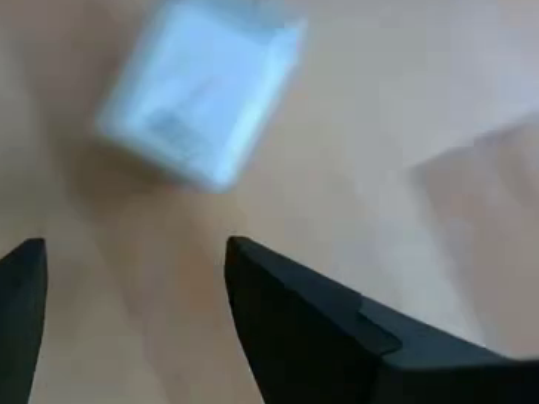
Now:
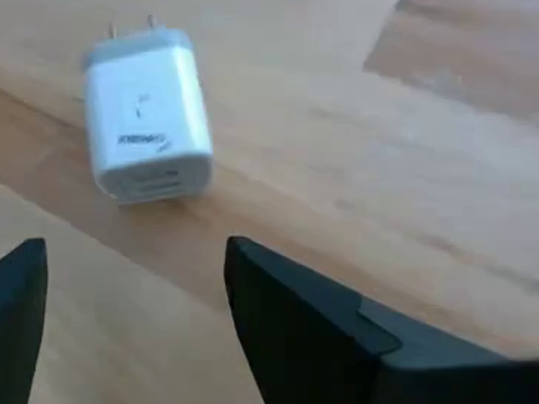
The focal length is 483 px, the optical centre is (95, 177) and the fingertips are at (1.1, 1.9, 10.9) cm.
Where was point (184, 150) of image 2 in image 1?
[204, 171]
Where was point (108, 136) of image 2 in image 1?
[142, 94]
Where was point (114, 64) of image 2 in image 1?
[203, 18]
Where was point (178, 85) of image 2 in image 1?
[246, 99]
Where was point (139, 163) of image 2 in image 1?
[156, 155]
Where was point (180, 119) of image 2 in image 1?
[223, 137]
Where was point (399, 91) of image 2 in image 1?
[410, 218]
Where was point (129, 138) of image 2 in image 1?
[163, 120]
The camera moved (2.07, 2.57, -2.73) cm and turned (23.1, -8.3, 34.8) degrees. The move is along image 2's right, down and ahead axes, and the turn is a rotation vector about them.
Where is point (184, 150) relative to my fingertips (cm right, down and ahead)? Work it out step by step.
Match in image 1: (204, 171)
Lens distortion: small
With the camera's turn undone = (204, 171) rotated by (-23.1, 8.3, -34.8) degrees = (320, 275)
Shift in x = 320 - 184 = 136 px
Pixels from centre = 320 - 95 = 225 px
Depth = (focal length * move right - pixels from centre * move ahead) / shift = (483 * 2.07 - 225 * (-2.73)) / 136 = (999.81 - (-614.25)) / 136 = 1614.06 / 136 = 11.9 cm
Right of the camera = (x - centre x) * depth / focal length = (184 - 95) * 11.9 / 483 = 2.2 cm
Down from the camera = (y - centre y) * depth / focal length = (150 - 177) * 11.9 / 483 = -0.7 cm
Offset = (right, down, depth) - fingertips = (2.2, -0.7, 11.9) - (1.1, 1.9, 10.9) = (1.1, -2.6, 1.0) cm
Between the fingers? no
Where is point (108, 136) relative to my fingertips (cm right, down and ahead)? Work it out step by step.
Match in image 1: (142, 94)
Lens distortion: small
With the camera's turn undone = (142, 94) rotated by (-23.1, 8.3, -34.8) degrees = (212, 246)
Shift in y = 246 - 136 = 110 px
Pixels from centre = 246 - 177 = 69 px
Depth = (focal length * move down - pixels from centre * move ahead) / shift = (483 * 2.57 - 69 * (-2.73)) / 110 = (1241.31 - (-188.37)) / 110 = 1429.68 / 110 = 13.0 cm
Right of the camera = (x - centre x) * depth / focal length = (108 - 95) * 13.0 / 483 = 0.3 cm
Down from the camera = (y - centre y) * depth / focal length = (136 - 177) * 13.0 / 483 = -1.1 cm
Offset = (right, down, depth) - fingertips = (0.3, -1.1, 13.0) - (1.1, 1.9, 10.9) = (-0.8, -3.0, 2.1) cm
Between the fingers? no
